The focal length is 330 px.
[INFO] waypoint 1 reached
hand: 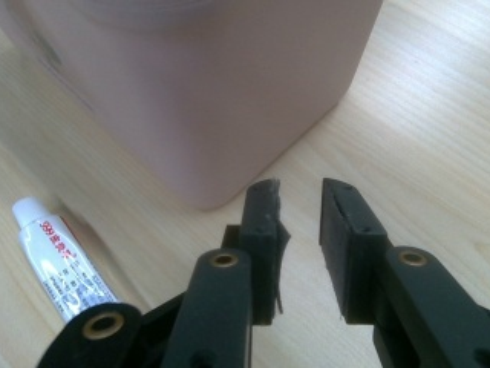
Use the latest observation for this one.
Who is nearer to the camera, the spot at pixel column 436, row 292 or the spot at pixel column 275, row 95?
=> The spot at pixel column 436, row 292
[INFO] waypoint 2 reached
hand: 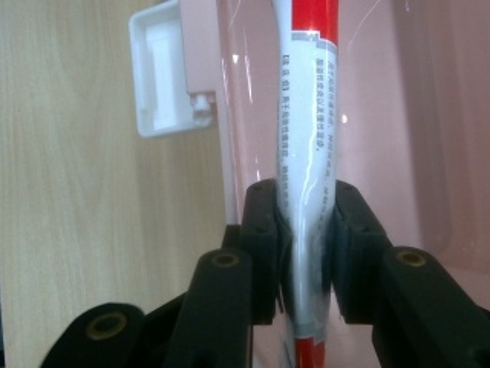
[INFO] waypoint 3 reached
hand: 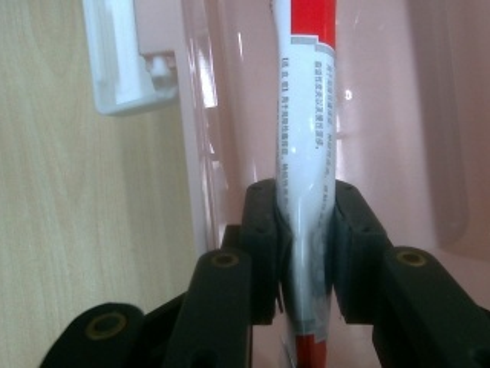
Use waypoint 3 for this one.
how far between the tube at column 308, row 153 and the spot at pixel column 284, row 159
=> 6 millimeters
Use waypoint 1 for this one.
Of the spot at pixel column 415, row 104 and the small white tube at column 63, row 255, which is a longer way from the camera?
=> The spot at pixel column 415, row 104
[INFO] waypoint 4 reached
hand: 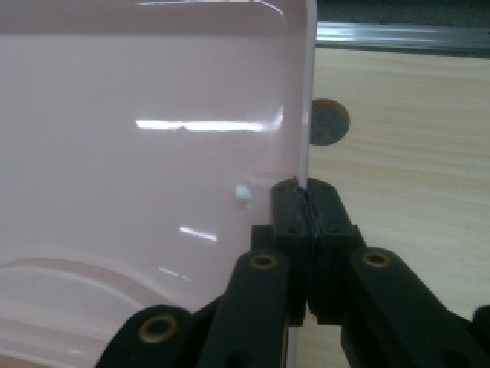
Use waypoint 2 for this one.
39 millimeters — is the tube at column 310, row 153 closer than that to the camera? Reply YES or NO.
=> NO
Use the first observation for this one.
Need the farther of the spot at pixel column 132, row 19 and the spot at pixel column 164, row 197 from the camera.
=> The spot at pixel column 164, row 197
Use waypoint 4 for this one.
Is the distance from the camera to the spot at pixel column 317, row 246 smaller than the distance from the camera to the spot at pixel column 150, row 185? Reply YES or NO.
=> YES
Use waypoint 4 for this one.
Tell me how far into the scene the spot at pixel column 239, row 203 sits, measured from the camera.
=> 165 millimeters
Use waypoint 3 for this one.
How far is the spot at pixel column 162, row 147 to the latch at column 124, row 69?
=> 111 millimeters
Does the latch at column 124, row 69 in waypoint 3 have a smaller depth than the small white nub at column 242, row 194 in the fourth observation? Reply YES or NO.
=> YES
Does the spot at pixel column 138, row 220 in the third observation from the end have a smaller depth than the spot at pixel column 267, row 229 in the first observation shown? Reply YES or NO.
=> NO
